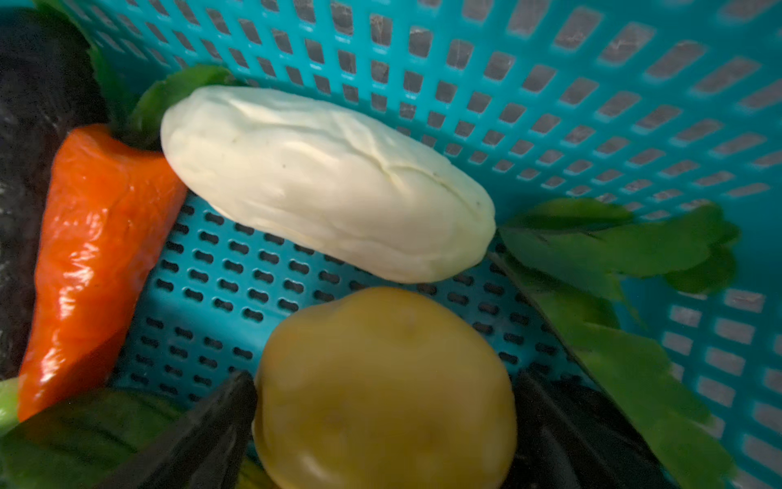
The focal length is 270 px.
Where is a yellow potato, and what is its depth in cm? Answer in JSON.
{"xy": [381, 363], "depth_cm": 8.4}
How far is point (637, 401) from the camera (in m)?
0.10
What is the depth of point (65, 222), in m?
0.10
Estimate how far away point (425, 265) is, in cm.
9.4
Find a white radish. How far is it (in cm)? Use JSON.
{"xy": [322, 182], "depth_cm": 8.6}
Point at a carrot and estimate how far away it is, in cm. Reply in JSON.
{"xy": [92, 237], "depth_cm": 9.9}
